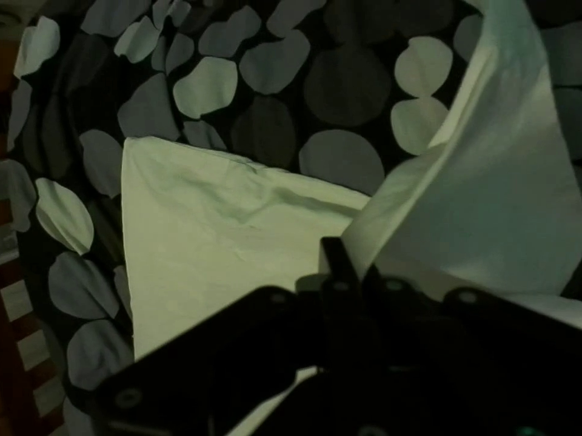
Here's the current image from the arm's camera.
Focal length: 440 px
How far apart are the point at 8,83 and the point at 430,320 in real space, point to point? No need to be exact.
roughly 76 cm
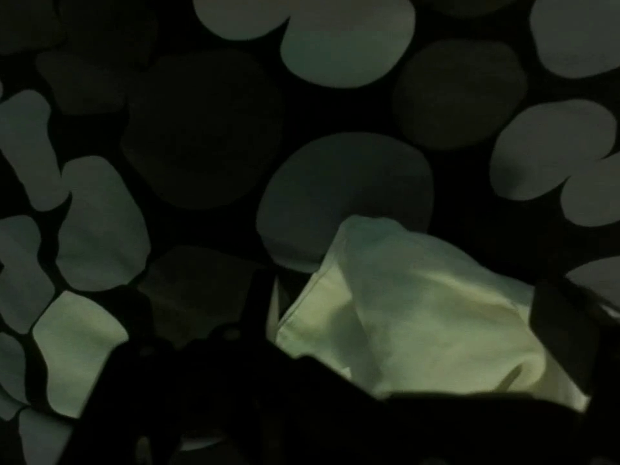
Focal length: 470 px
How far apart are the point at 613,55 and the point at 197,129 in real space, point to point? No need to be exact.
roughly 18 cm
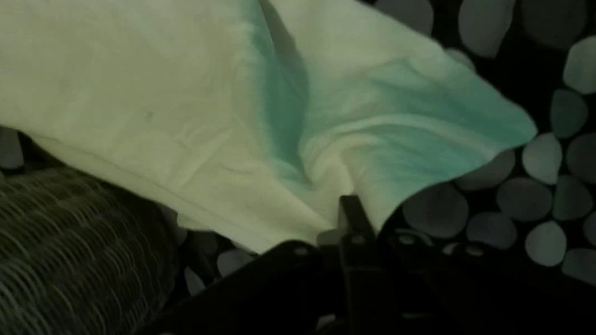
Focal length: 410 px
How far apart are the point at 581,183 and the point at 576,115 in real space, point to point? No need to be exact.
roughly 4 cm
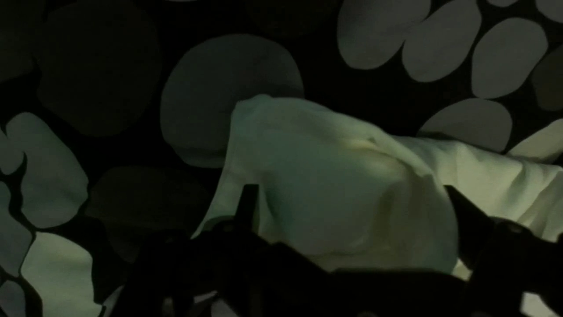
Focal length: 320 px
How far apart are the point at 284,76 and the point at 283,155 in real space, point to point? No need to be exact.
roughly 5 cm
